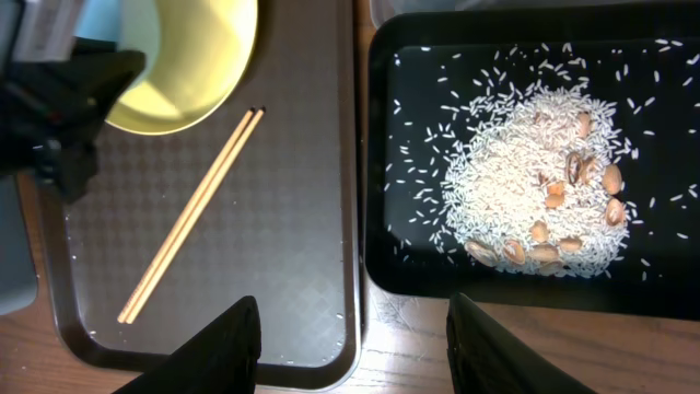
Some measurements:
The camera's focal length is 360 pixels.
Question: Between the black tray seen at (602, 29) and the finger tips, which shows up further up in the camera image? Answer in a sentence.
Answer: In the camera image, the black tray seen at (602, 29) appears further up.

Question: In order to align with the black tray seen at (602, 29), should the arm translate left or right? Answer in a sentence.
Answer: To bring the tool in line with the black tray seen at (602, 29), nudge it right.

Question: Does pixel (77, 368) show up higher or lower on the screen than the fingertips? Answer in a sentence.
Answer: In the picture, pixel (77, 368) appears lower than the fingertips.

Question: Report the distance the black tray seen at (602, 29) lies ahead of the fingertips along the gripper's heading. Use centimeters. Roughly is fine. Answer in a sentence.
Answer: Looking down the gripper's axis, the fingertips are behind the black tray seen at (602, 29) by 18 centimeters.

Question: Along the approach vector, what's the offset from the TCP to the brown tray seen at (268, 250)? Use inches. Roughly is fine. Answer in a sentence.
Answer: In the gripper's forward direction, the gap from the tips to the brown tray seen at (268, 250) measures 7 inches.

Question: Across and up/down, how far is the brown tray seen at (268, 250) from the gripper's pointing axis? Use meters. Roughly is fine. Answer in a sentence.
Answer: The alignment correction needed for the brown tray seen at (268, 250) in gripper coordinates is 0.07 meters left and 0.10 meters down.

